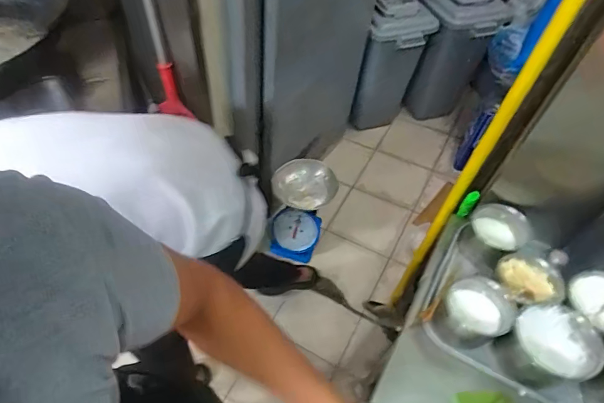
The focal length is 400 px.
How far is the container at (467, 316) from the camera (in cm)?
76.8
